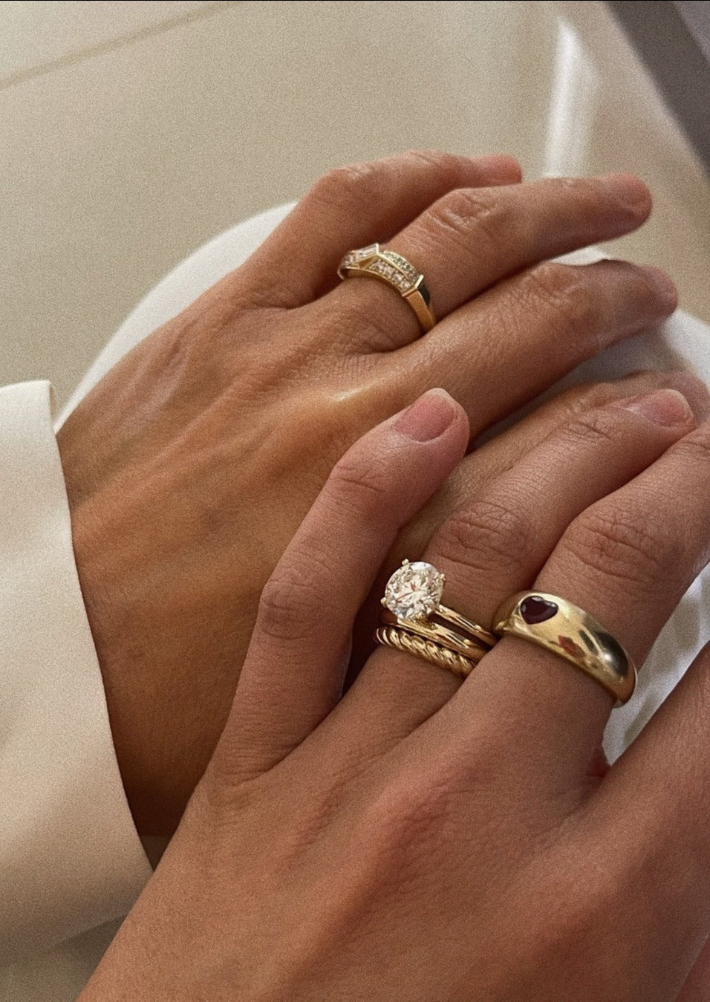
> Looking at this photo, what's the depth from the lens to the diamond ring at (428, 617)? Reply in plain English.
Maybe 8.4 inches.
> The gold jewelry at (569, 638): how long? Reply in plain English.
Maybe 0.8 inches.
